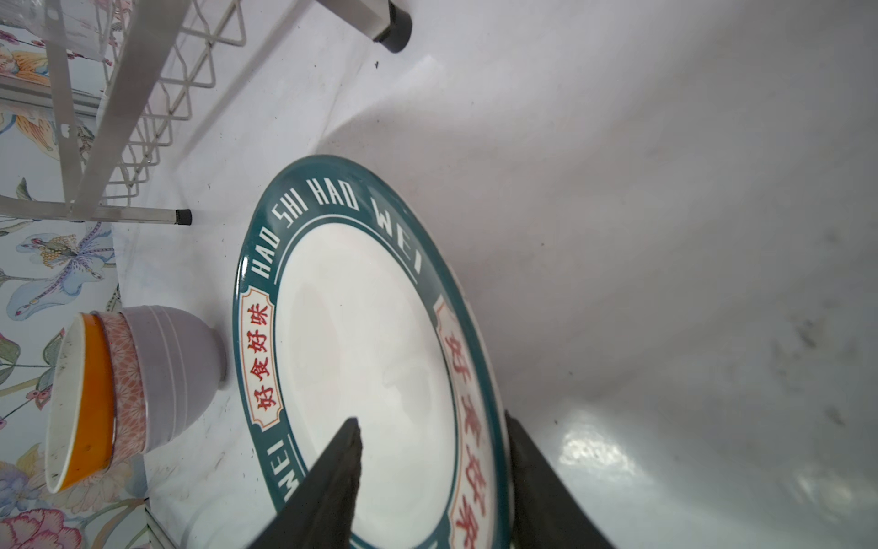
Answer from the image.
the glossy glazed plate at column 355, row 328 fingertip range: 0.08 m
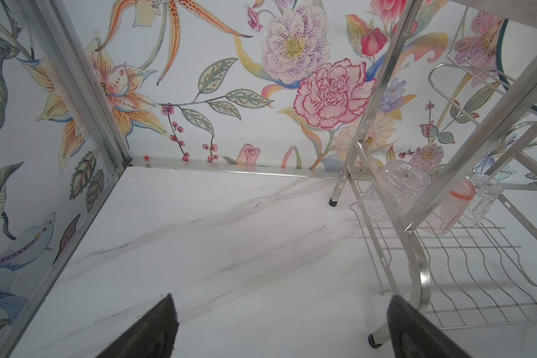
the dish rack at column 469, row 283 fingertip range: 0.44 m
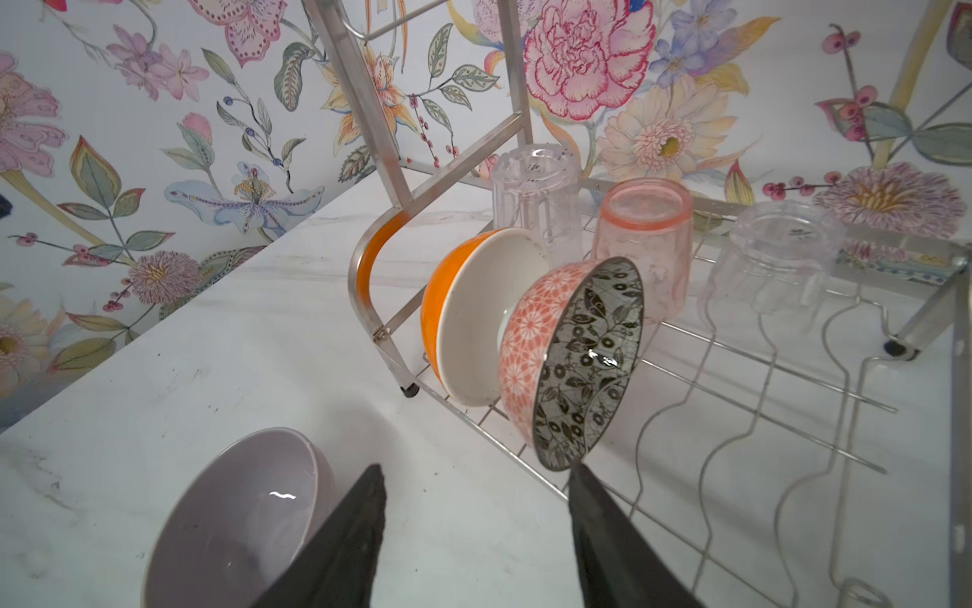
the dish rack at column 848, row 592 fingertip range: 0.24 m
